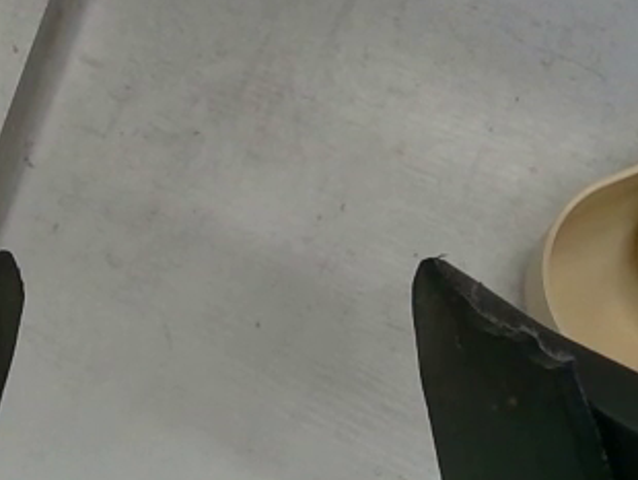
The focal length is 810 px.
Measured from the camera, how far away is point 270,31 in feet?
1.160

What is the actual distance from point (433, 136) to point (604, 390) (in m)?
0.256

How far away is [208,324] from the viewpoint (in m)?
0.322

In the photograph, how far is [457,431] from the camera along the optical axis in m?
0.123

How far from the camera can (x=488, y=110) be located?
341mm

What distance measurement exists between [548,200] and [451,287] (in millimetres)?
215

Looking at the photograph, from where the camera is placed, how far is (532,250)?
1.068ft

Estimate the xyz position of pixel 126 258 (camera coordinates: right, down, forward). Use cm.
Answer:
(-8.0, 0.8, 33.0)

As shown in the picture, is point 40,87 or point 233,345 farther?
point 40,87

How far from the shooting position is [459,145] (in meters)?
0.337

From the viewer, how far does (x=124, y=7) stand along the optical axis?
0.360 m

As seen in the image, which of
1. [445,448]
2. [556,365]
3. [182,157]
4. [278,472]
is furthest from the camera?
[182,157]

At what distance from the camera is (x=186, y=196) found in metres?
0.336

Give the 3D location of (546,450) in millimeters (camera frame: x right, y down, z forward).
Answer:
(24, 22, 89)

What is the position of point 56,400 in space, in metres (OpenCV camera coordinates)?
(-0.104, 0.064, 0.316)

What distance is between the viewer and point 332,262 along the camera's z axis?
327mm

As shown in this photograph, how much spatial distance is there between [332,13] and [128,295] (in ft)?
0.498

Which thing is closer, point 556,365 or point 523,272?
point 556,365

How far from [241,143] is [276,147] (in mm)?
15

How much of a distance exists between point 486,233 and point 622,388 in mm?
239

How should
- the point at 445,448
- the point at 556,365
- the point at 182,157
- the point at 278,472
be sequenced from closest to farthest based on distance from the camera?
the point at 556,365
the point at 445,448
the point at 278,472
the point at 182,157

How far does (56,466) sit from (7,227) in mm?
101
